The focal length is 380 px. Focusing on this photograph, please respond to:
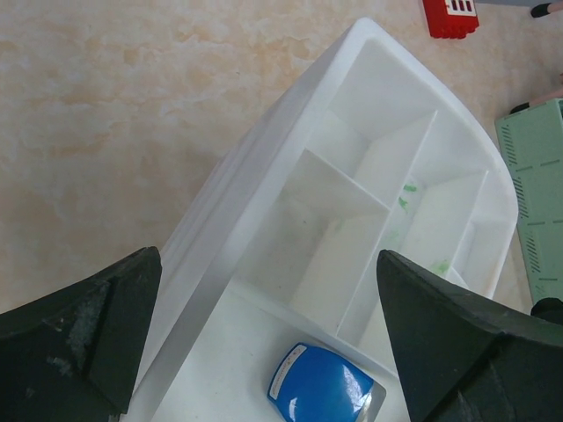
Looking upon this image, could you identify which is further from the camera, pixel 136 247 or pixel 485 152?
pixel 136 247

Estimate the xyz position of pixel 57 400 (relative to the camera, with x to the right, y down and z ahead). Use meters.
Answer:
(-0.047, 0.040, 0.077)

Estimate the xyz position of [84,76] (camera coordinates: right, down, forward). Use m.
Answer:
(-0.198, -0.135, 0.372)

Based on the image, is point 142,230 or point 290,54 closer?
point 142,230

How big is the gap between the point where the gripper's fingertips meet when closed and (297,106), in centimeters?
6.7

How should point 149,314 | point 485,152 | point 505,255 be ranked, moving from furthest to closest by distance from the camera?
point 505,255
point 485,152
point 149,314

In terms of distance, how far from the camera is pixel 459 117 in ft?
0.63

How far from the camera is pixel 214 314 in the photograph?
0.19 m

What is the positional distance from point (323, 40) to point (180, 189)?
27.2 centimetres

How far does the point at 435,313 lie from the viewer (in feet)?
0.32

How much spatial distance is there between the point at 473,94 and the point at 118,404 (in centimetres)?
63.0

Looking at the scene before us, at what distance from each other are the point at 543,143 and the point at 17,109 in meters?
0.64

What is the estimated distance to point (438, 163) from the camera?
22.7cm

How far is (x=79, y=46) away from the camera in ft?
1.23

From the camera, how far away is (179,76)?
0.41 metres

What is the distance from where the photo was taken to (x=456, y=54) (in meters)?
0.58

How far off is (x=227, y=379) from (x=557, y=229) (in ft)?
1.76

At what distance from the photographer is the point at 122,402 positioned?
11.1cm

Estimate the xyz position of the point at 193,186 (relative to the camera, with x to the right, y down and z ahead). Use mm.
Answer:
(-93, -26, 400)

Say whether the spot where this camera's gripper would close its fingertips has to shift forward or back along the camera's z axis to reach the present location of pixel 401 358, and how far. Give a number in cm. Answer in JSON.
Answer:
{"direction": "back", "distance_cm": 2.6}

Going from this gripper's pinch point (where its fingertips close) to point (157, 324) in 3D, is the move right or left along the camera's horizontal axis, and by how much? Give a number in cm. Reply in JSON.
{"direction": "left", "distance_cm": 4.2}

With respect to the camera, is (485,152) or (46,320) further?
(485,152)

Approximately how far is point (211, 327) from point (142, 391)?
0.07m

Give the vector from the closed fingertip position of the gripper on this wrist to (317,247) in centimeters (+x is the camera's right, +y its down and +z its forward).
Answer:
(2.6, 0.1, 6.9)

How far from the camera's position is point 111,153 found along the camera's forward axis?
0.37 m

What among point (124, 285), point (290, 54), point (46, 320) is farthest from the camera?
point (290, 54)

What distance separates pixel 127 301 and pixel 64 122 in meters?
0.32
